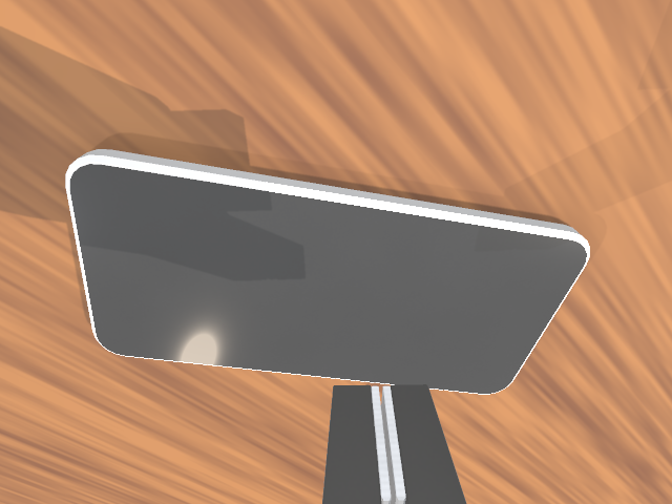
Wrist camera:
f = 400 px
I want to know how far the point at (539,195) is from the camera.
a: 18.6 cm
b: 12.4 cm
b
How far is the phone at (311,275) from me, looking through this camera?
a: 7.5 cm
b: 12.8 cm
b
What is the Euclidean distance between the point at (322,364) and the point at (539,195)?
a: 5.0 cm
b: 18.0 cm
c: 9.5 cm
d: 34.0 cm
c
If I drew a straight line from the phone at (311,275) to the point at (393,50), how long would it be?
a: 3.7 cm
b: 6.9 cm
b
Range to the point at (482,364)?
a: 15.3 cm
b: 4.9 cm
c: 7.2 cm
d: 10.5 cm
a
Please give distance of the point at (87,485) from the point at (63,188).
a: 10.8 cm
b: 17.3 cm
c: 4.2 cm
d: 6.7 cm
b
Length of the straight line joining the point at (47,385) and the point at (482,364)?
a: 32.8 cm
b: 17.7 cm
b
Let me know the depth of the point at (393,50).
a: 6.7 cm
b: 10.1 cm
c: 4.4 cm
b
